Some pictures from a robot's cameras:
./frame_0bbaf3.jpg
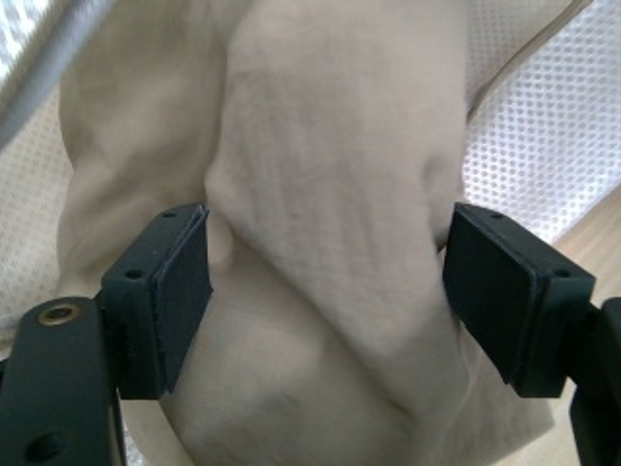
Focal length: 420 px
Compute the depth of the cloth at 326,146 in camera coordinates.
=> Measured from the camera, the cloth at 326,146 is 8.8 cm away.
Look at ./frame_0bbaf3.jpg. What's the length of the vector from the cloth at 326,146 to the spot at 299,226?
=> The direct distance between the cloth at 326,146 and the spot at 299,226 works out to 1.8 cm.
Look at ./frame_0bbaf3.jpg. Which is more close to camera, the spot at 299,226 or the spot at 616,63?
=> The nearer to the camera, of the spot at 299,226 and the spot at 616,63, is the spot at 299,226.
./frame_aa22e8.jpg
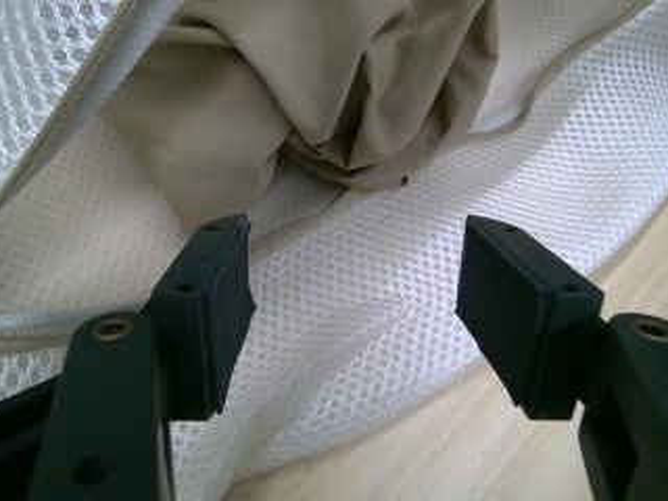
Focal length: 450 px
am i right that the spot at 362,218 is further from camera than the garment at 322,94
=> yes
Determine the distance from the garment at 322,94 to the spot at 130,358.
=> The garment at 322,94 and the spot at 130,358 are 9.7 cm apart.
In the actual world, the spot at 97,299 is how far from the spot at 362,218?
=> The estimated distance from the spot at 362,218 to the spot at 97,299 is 9.9 cm.
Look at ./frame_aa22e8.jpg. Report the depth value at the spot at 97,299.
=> Along the camera's viewing axis, the spot at 97,299 is 15.2 cm out.
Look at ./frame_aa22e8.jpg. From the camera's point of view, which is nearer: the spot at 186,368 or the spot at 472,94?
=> Between the spot at 186,368 and the spot at 472,94, the one more in the foreground is the spot at 186,368.
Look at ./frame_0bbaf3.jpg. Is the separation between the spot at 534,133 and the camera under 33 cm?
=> yes
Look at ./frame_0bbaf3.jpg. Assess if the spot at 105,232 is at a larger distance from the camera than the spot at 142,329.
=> yes
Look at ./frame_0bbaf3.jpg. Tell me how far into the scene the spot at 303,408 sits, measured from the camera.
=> The camera sees the spot at 303,408 at a depth of 9.5 cm.
